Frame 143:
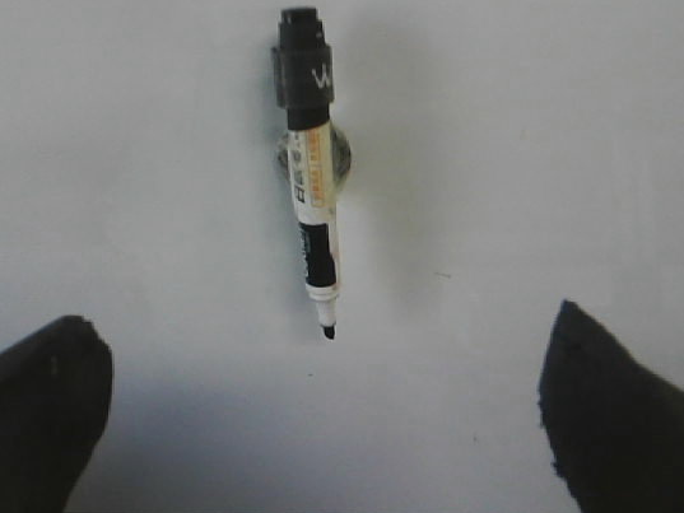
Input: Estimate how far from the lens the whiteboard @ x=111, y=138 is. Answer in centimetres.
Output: ~26.0 cm
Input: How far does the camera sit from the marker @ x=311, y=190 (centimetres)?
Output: ~22.3 cm
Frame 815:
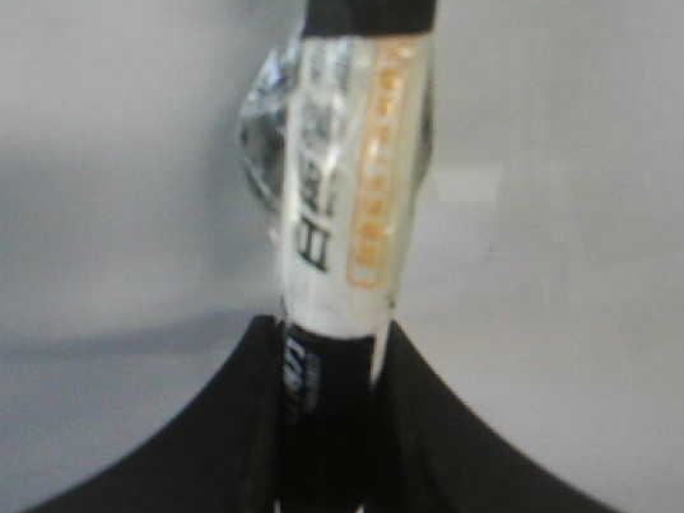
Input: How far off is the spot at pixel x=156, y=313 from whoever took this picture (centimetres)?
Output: ~13.9 cm
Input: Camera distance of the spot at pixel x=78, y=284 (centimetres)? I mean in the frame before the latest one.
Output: ~29.5 cm
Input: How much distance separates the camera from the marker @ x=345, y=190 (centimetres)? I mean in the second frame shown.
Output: ~8.5 cm
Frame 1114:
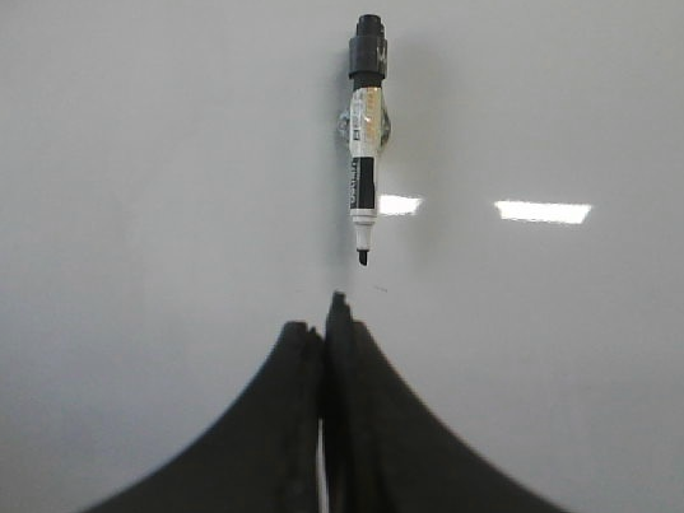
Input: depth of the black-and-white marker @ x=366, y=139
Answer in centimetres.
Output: ~34.0 cm
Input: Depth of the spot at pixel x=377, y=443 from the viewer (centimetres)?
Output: ~7.9 cm
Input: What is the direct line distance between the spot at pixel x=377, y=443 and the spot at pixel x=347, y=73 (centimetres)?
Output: ~31.5 cm
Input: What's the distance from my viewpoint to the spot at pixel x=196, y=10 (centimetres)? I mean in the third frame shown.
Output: ~36.4 cm
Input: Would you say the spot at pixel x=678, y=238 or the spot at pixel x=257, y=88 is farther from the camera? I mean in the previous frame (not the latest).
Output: the spot at pixel x=678, y=238
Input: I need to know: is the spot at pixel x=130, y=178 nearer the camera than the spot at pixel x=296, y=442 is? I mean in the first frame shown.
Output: yes
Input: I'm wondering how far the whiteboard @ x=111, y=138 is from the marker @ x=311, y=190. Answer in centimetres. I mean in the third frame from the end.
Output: ~9.8 cm
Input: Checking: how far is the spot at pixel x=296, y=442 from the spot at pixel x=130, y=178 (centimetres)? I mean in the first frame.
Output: ~16.2 cm
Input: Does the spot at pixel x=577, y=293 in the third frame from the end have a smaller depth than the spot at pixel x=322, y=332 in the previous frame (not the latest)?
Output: no
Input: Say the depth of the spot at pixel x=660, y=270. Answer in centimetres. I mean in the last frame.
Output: ~36.3 cm
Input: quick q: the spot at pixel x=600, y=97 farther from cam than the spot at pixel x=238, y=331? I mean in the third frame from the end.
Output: no
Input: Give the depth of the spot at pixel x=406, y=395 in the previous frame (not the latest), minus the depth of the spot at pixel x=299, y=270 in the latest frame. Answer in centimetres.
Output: -27.0 cm
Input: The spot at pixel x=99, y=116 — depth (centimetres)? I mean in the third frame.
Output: ~36.2 cm
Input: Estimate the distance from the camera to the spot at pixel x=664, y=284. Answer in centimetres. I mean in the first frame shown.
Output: ~28.0 cm
